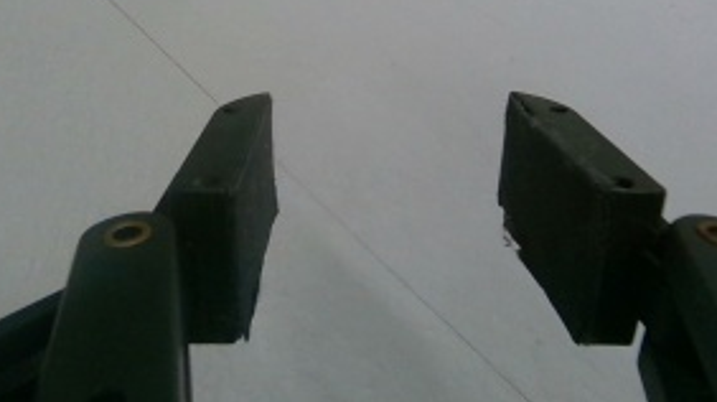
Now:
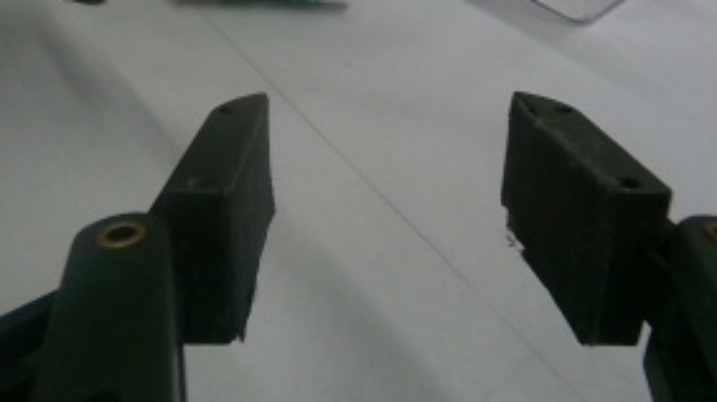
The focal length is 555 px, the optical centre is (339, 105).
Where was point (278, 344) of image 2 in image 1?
[52, 175]
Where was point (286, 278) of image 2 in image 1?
[66, 123]
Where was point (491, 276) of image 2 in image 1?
hidden
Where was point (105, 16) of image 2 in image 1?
out of view
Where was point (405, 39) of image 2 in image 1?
out of view
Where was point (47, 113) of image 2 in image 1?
out of view
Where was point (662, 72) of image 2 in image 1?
out of view
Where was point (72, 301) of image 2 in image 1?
on the gripper
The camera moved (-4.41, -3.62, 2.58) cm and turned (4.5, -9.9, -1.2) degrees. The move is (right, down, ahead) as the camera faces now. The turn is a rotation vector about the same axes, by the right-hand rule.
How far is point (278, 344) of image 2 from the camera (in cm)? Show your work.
In image 1: (52, 175)
Lens distortion: small
With the camera's turn undone = (52, 175) rotated by (-4.5, 9.9, 1.2) degrees = (160, 209)
Parallax in y = 209 - 344 = -135 px
Pixels from centre = 209 - 105 = 104 px
Depth = (focal length · move down - pixels from centre · move ahead) / parallax = (555 · (-3.62) - 104 · 2.58) / (-135) = (-2009.1 - 268.32) / (-135) = -2277.42 / (-135) = 16.9 cm
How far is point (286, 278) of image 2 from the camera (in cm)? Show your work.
In image 1: (66, 123)
Lens distortion: small
With the camera's turn undone = (66, 123) rotated by (-4.5, 9.9, 1.2) degrees = (175, 160)
Parallax in y = 160 - 278 = -118 px
Pixels from centre = 160 - 105 = 55 px
Depth = (focal length · move down - pixels from centre · move ahead) / parallax = (555 · (-3.62) - 55 · 2.58) / (-118) = (-2009.1 - 141.9) / (-118) = -2151 / (-118) = 18.2 cm
